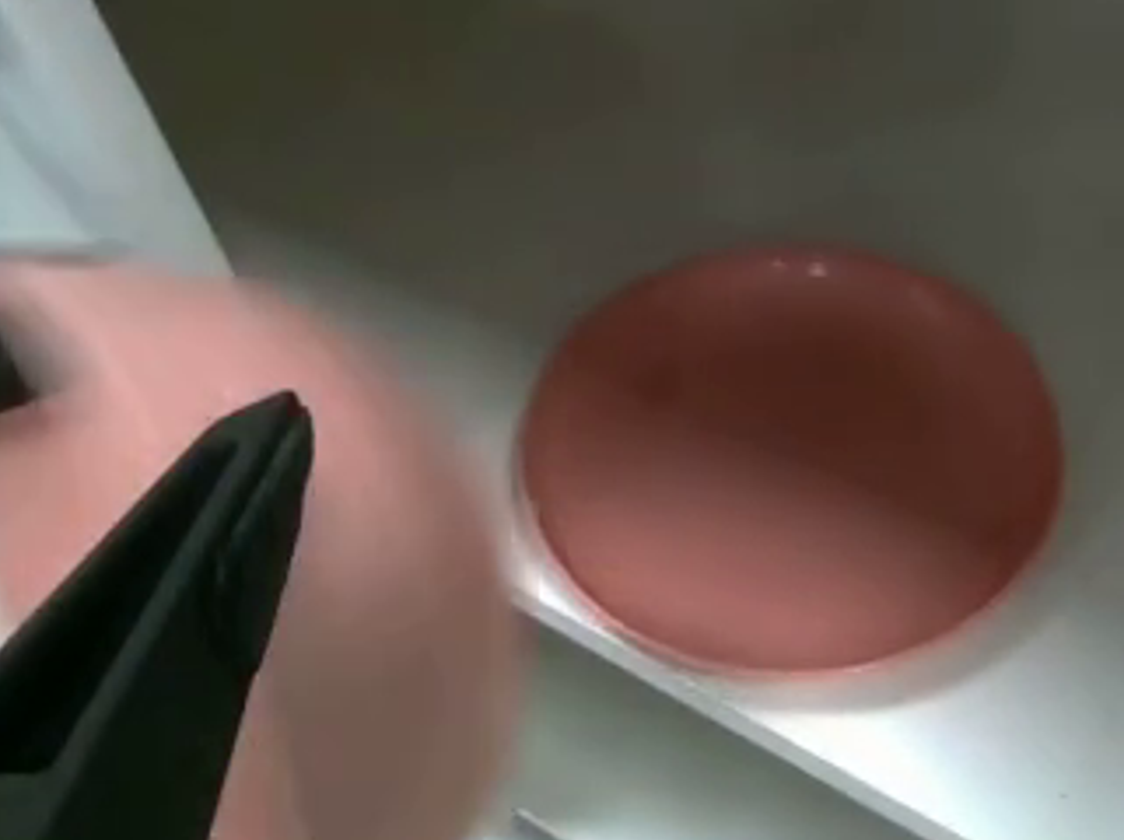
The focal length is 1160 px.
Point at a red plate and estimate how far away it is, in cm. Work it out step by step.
Location: (793, 425)
Opposite edges: (523, 458), (1062, 458)
Apparent size = 1062 - 523 = 539 px
Actual size: about 16.4 cm
Depth = focal length * actual size / apparent size = 1160 * 16.4 / 539 = 35.3 cm
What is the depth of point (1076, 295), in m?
0.39
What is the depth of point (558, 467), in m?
0.36
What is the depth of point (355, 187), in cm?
46.7
